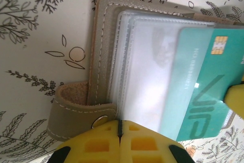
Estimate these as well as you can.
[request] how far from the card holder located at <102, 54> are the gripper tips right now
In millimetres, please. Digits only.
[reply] 47
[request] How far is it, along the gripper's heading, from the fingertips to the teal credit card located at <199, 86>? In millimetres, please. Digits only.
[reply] 18
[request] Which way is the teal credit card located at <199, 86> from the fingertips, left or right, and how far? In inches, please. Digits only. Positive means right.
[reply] 2.1
